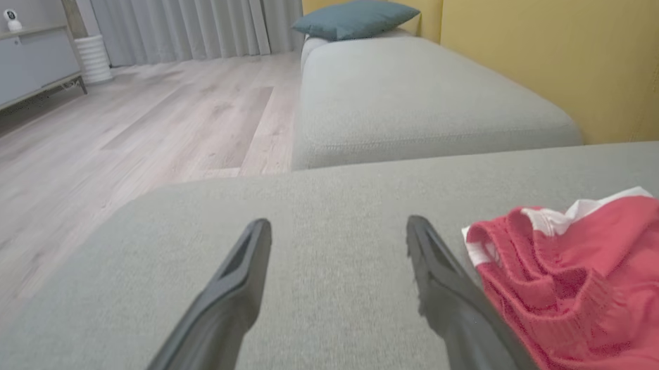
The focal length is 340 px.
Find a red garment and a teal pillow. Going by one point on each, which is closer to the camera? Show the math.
Red garment: pixel (638, 335), depth ≈ 18.8 cm
Teal pillow: pixel (360, 18), depth ≈ 157.7 cm
Comparison: 18.8 < 157.7
Answer: red garment
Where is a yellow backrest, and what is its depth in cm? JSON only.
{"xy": [626, 18], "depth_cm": 56.9}
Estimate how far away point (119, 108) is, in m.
2.177
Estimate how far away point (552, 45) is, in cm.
76.8
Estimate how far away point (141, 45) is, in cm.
346.7
